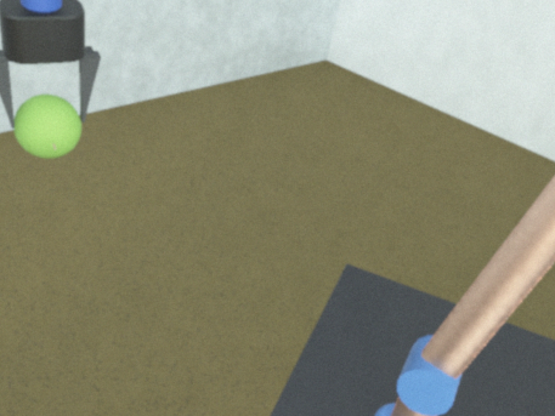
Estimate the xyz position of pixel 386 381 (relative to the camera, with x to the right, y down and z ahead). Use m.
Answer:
(0.141, 0.224, 0.845)

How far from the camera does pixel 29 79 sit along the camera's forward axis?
96.42 inches

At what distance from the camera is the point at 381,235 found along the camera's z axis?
7.737 feet

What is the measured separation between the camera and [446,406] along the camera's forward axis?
666mm

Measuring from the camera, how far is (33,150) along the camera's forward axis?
769 mm

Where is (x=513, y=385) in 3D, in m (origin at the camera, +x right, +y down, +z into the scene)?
(0.319, 0.240, 0.886)

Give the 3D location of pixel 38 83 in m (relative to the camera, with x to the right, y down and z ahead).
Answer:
(-0.895, -0.467, 2.485)

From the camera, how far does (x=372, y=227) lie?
239.6 centimetres

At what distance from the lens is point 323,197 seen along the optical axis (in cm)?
252.0

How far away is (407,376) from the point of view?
0.671 metres

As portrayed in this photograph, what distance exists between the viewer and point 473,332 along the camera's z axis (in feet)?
2.066

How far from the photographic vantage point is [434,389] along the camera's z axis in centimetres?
66.4
